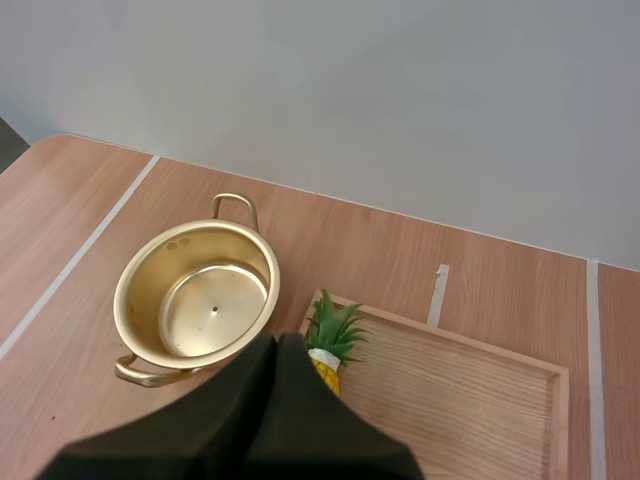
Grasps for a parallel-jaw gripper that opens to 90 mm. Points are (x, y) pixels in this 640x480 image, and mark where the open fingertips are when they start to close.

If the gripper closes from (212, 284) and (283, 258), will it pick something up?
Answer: Yes

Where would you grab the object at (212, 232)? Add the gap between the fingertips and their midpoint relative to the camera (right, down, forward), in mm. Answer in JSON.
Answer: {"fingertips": [[211, 293], [278, 250]], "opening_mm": 86, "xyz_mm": [-84, 30, 426]}

